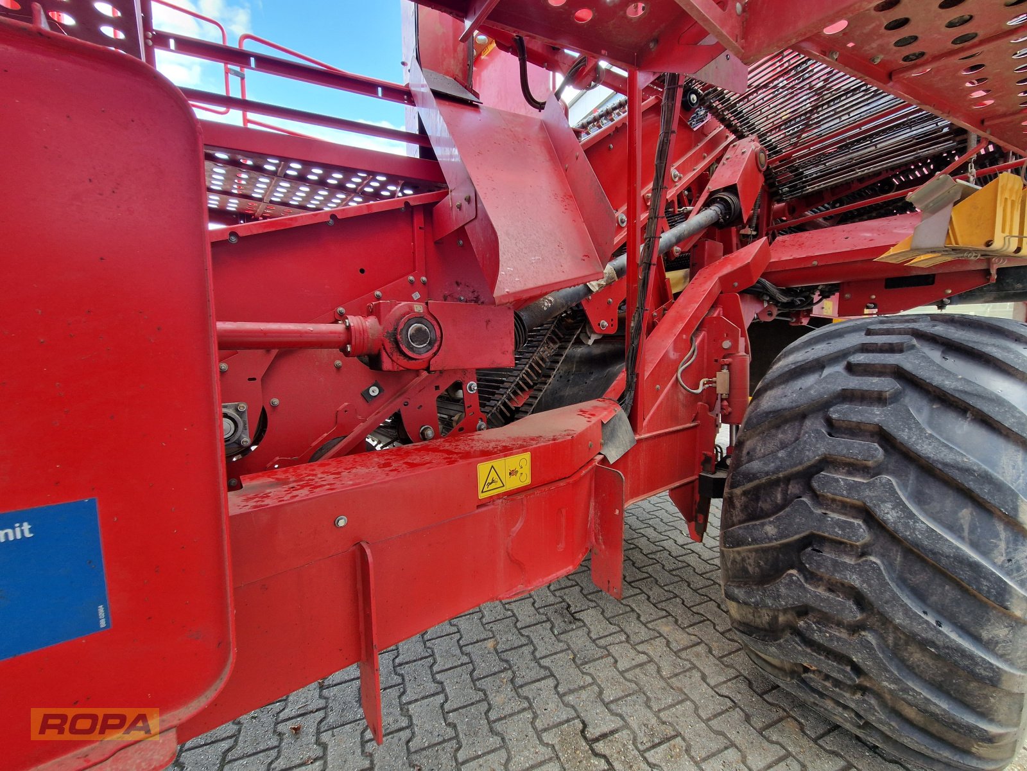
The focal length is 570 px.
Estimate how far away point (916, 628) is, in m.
1.160
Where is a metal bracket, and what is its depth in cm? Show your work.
Position in the image: (369, 646)
Edges: (362, 541), (375, 740)
Size in the image = √((375 - 362)² + (740 - 541)²) = 199 px
True size ≈ 40.5 cm
Distance = focal length × true size / size in the image = 570 × 40.5 / 199 = 116.0 cm
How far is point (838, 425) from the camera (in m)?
1.318
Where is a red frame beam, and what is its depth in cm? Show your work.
Position in the image: (282, 67)
Edges: (152, 38), (411, 97)
Size in the image = √((411 - 152)² + (97 - 38)²) = 266 px
True size ≈ 82.1 cm
Distance = focal length × true size / size in the image = 570 × 82.1 / 266 = 175.9 cm
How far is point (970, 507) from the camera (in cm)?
116.8
